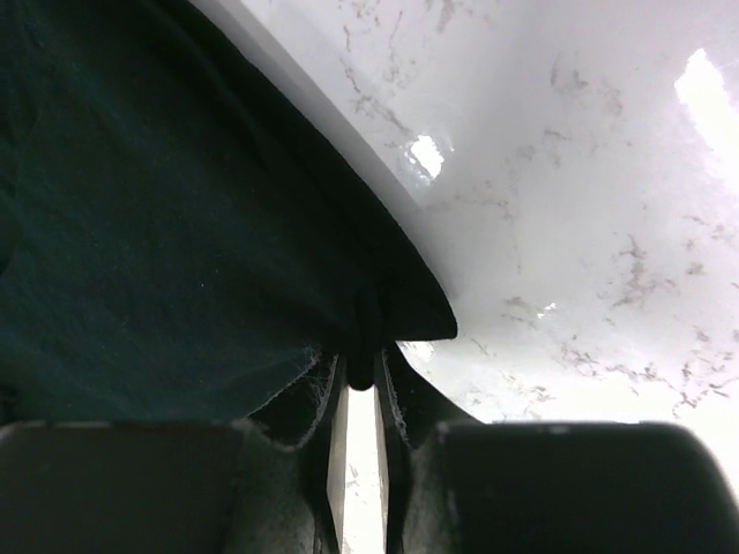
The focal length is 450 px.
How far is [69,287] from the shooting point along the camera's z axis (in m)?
0.202

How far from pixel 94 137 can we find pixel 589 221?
0.502 feet

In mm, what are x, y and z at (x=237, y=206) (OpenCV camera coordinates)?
(-40, -22, 139)

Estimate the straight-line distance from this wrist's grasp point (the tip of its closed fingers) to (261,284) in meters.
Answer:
0.038

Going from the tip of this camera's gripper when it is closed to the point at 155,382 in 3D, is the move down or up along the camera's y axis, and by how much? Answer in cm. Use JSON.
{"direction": "down", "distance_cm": 2.9}

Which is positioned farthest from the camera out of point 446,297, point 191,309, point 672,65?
point 191,309

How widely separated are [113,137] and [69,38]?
0.094 ft

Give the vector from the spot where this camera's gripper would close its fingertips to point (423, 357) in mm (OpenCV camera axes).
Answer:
(21, 6, 2)

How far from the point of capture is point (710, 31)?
0.255 ft

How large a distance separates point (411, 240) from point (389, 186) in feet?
0.055

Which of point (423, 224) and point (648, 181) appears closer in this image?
point (648, 181)

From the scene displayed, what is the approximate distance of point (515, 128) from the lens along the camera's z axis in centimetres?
10.0

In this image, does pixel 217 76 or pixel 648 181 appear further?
pixel 217 76

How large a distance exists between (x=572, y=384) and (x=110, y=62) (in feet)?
0.538

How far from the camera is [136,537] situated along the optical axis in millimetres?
30

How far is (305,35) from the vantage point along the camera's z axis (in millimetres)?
107

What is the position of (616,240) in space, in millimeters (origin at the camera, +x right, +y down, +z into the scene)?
(58, -9, 104)

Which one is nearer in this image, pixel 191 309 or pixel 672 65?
pixel 672 65

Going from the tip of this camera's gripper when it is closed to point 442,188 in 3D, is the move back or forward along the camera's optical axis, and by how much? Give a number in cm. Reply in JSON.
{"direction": "back", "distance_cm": 3.4}

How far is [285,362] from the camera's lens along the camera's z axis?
0.555 feet

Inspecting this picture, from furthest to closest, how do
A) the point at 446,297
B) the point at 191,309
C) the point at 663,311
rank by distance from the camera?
the point at 191,309
the point at 446,297
the point at 663,311

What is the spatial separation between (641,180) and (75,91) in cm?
16.2

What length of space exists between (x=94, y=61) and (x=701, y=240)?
0.165m

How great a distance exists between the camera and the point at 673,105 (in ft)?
0.281

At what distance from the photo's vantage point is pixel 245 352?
0.175m

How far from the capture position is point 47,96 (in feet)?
0.484

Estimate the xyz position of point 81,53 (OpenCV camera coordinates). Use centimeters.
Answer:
(-8.3, -6.5, 13.0)
